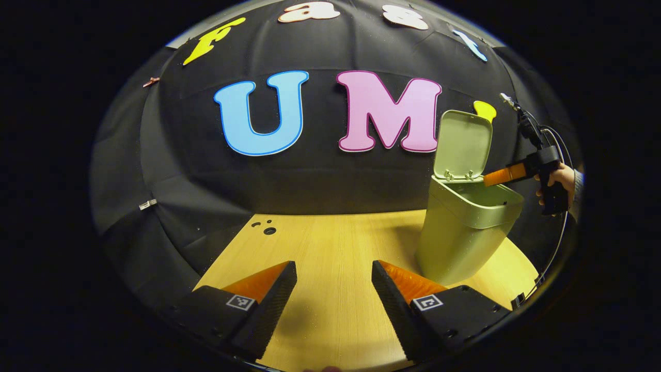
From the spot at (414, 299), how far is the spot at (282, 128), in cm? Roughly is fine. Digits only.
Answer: 53
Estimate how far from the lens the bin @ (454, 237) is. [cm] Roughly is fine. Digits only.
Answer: 24
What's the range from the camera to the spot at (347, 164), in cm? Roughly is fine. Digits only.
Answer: 54
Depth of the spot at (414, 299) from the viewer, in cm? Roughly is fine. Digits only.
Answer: 7
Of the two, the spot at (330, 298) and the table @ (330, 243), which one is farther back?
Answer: table @ (330, 243)
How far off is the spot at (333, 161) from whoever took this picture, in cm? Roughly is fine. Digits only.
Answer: 54
